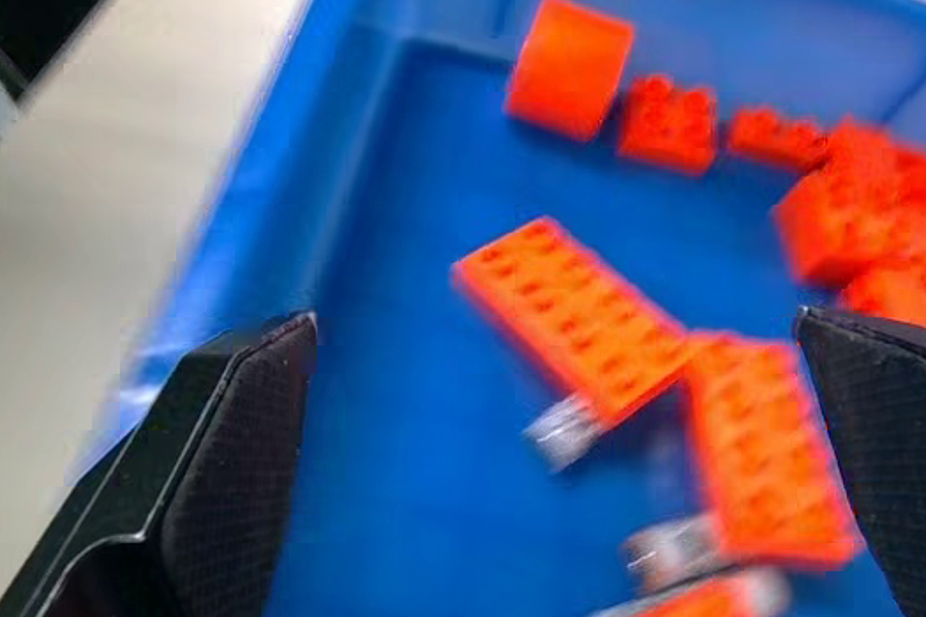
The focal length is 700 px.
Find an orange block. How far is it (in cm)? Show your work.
Position in the image: (561, 87)
Edge pixels: (547, 128), (591, 11)
Size in the image = √((591 − 547)² + (128 − 11)²) = 125 px
Actual size ≈ 4.0 cm
Depth = focal length × actual size / size in the image = 700 × 4.0 / 125 = 22.4 cm
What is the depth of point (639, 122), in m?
0.24
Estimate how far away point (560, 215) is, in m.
0.23
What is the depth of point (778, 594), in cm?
17.2
